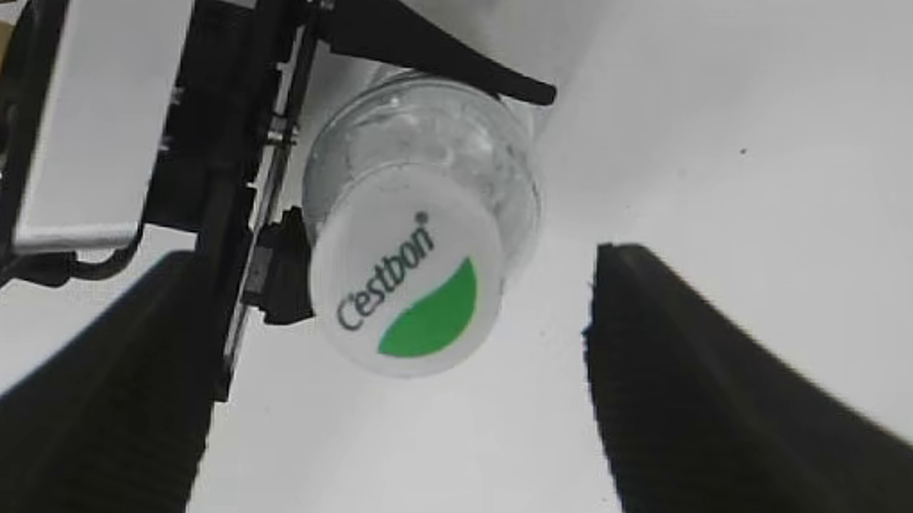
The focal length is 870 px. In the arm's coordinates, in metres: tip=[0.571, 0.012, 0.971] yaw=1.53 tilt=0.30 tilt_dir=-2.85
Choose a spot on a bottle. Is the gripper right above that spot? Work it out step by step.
Bottle: at (418, 185)
Going straight down, the gripper lands at: (419, 248)
Error right in the image ~ 0.000 m
Error up in the image ~ 0.010 m
Image right, in the arm's axes = (cos(yaw), sin(yaw)) = (cos(1.53), sin(1.53)) = (0.041, 0.999)
Image up, in the arm's axes = (-sin(yaw), cos(yaw)) = (-0.999, 0.041)
Move = error right * image right + error up * image up = 0.000 * (0.041, 0.999) + 0.010 * (-0.999, 0.041) = (-0.010, 0.000) m
New position = tip + move = (0.571, 0.012) + (-0.010, 0.000) = (0.561, 0.012) m
Length of the move = sqrt((-0.010)**2 + 0.000**2) = 0.010 m
Lined up (within 0.02 m)? 0.010 < 0.02, so yes
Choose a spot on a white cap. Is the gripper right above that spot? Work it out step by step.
White cap: at (406, 265)
Going straight down, the gripper lands at: (419, 248)
Error right in the image ~ -0.003 m
Error up in the image ~ -0.002 m
Image right, in the arm's axes = (cos(yaw), sin(yaw)) = (cos(1.53), sin(1.53)) = (0.041, 0.999)
Image up, in the arm's axes = (-sin(yaw), cos(yaw)) = (-0.999, 0.041)
Move = error right * image right + error up * image up = -0.003 * (0.041, 0.999) + (-0.002) * (-0.999, 0.041) = (0.002, -0.003) m
New position = tip + move = (0.571, 0.012) + (0.002, -0.003) = (0.573, 0.009) m
Length of the move = sqrt(0.002**2 + (-0.003)**2) = 0.004 m
Lined up (within 0.02 m)? 0.004 < 0.02, so yes
